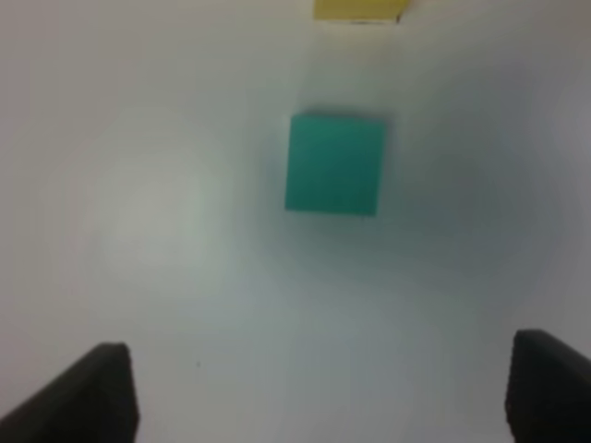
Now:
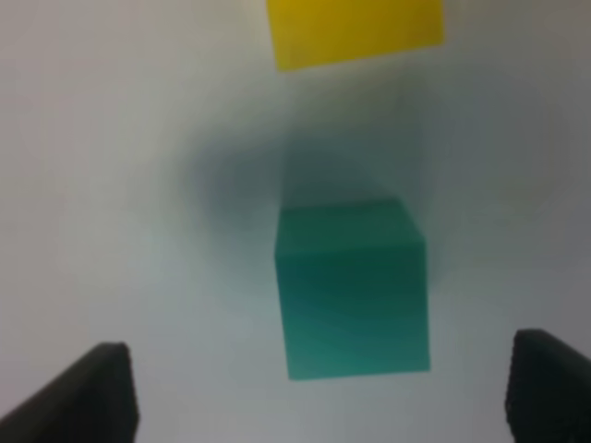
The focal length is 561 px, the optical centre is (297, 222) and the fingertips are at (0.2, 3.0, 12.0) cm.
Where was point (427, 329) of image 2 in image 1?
[375, 189]
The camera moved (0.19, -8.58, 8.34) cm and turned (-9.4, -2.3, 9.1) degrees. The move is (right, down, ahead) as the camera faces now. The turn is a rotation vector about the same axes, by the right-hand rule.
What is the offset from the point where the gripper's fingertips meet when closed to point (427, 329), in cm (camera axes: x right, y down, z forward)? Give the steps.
Match in image 1: (375, 189)
Lens distortion: small
With the camera's turn undone = (375, 189) rotated by (9.4, 2.3, -9.1) degrees = (386, 80)
Parallax in y = 80 - 329 = -249 px
Pixels from centre = 80 - 222 = -142 px
Depth = (focal length * move down - pixels from centre * move ahead) / parallax = (561 * (-8.58) - (-142) * 8.34) / (-249) = (-4813.38 - (-1184.28)) / (-249) = -3629.1 / (-249) = 14.6 cm
Right of the camera = (x - centre x) * depth / focal length = (427 - 297) * 14.6 / 561 = 3.4 cm
Down from the camera = (y - centre y) * depth / focal length = (329 - 222) * 14.6 / 561 = 2.8 cm
From the fingertips = (right, down, depth) - fingertips = (3.4, 2.8, 14.6) - (0.2, 3.0, 12.0) = (3.2, -0.2, 2.6) cm
If I closed now, would that point be between the fingertips? no
